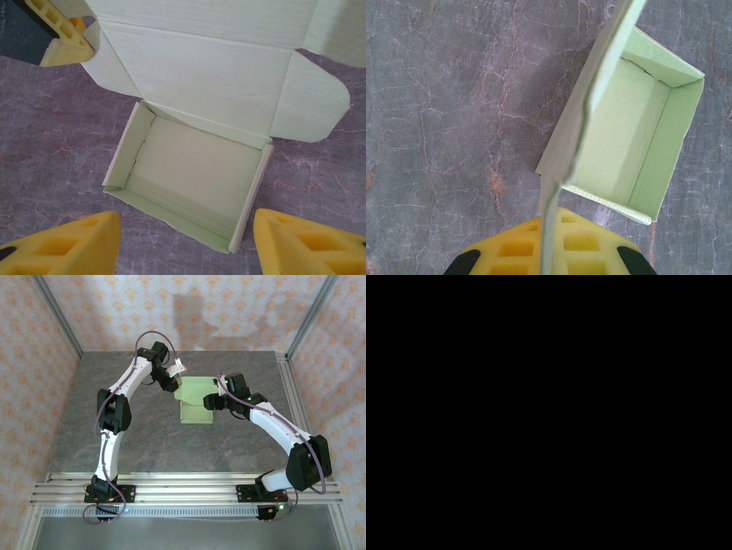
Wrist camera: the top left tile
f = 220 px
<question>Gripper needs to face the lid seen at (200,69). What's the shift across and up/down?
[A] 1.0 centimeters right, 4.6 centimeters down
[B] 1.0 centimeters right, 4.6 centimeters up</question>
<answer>B</answer>
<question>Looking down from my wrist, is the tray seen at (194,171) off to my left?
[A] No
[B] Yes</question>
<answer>A</answer>
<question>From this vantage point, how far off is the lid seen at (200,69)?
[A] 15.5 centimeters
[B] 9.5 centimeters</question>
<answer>A</answer>
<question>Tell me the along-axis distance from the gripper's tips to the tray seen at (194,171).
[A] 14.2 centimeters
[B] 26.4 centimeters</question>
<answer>A</answer>
